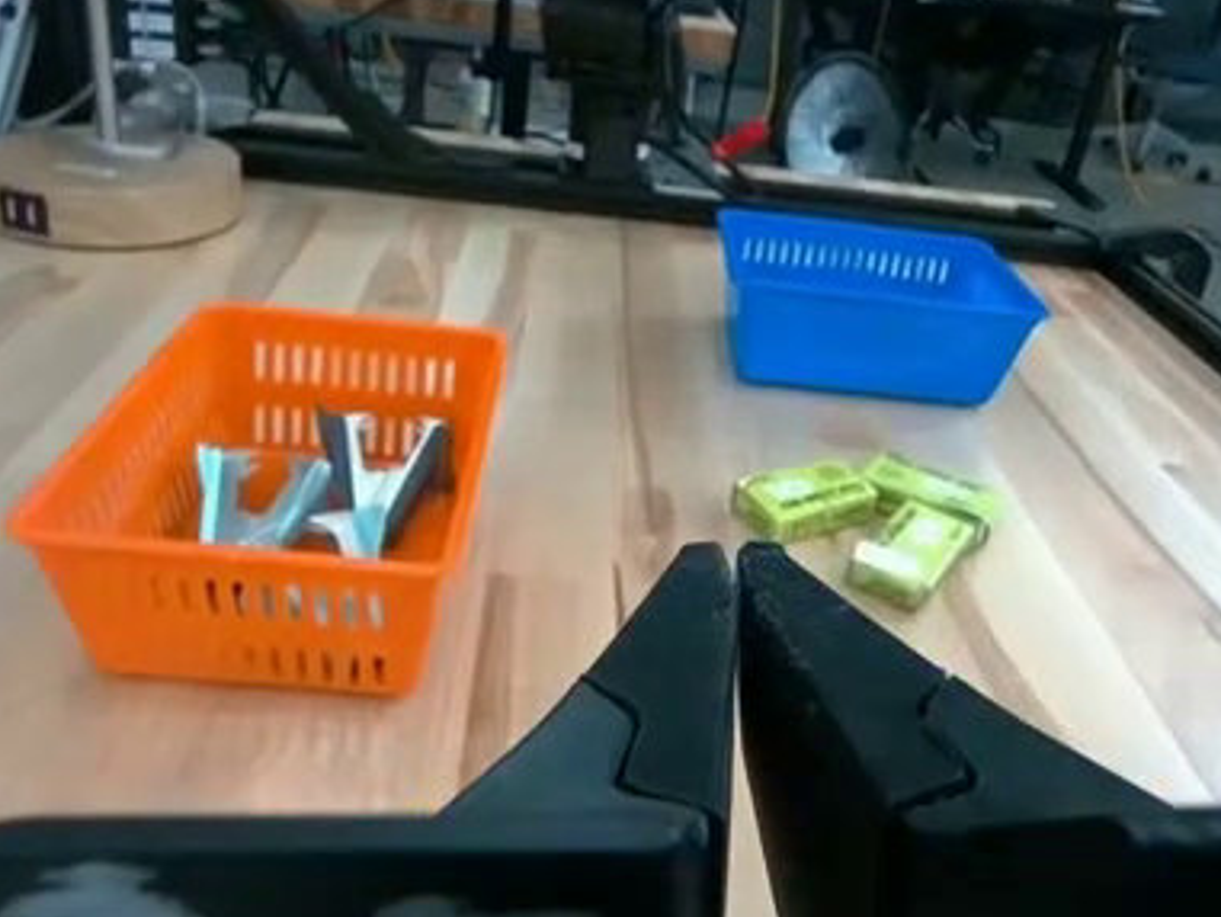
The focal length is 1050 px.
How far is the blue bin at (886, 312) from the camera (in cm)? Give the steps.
Physical size ≈ 14.6 cm
Edges: (730, 294), (1036, 326)
Size in pixels = √((1036 − 730)² + (326 − 294)²) = 308 px
Depth = focal length × physical size / size in pixels = 1050 × 14.6 / 308 = 49.8 cm
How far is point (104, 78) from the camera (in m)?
0.588
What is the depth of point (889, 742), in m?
0.067
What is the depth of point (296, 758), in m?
0.277
